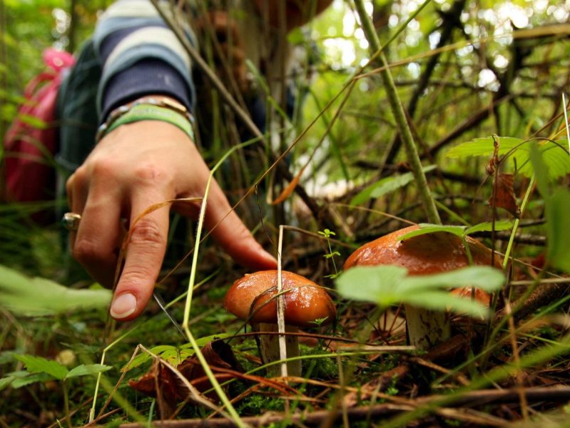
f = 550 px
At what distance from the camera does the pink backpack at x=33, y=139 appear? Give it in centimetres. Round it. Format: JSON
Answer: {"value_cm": 85}
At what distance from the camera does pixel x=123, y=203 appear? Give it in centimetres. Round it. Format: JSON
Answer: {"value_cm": 42}
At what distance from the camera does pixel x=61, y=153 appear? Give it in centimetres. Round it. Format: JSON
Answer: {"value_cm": 86}
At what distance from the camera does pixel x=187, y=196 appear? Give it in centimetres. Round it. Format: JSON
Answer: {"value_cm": 44}
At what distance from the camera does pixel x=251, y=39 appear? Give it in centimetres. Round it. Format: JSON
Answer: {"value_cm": 70}
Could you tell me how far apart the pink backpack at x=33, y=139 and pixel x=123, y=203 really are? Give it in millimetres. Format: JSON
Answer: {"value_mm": 529}
